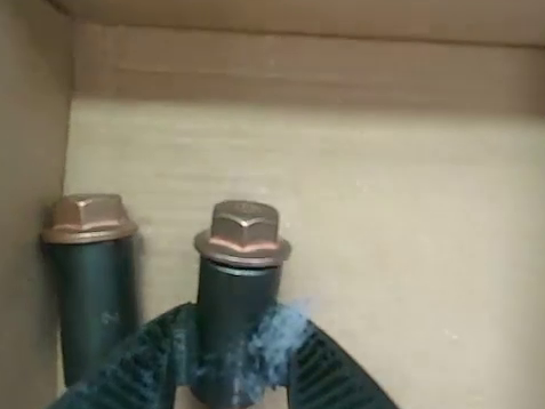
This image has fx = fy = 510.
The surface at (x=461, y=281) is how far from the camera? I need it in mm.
About 138 mm.
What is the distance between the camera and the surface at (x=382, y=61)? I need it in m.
The camera is 0.135 m from the surface at (x=382, y=61).
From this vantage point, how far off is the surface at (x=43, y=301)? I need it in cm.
Looks like 12.1 cm.
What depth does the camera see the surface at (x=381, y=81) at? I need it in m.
0.135 m or so.
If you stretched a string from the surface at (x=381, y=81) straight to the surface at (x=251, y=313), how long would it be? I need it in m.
Straight line: 0.070 m.
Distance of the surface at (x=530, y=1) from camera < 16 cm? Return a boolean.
True
